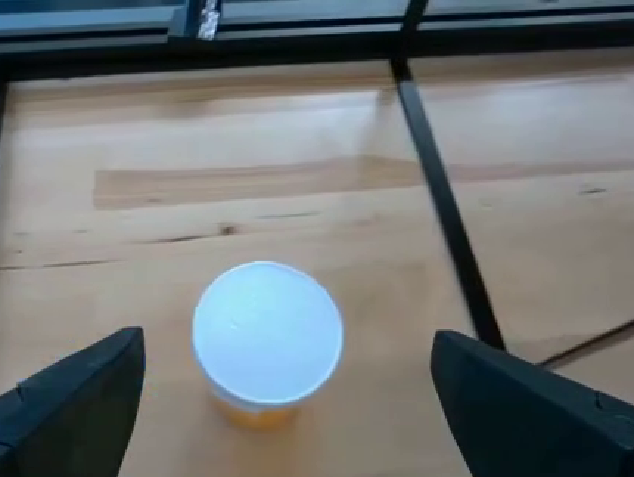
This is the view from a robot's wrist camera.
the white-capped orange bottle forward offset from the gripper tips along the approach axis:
0.037 meters
